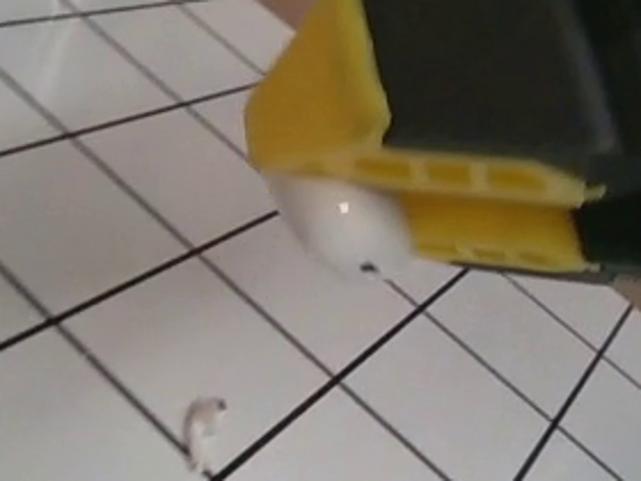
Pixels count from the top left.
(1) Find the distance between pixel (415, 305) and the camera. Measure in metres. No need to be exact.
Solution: 0.54
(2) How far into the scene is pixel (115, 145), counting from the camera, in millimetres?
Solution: 516
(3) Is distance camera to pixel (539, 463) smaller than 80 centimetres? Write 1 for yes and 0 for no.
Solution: 1
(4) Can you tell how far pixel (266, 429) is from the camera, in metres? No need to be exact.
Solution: 0.41
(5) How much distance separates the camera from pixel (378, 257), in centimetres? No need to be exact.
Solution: 19
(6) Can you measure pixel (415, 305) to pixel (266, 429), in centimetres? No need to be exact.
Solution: 16
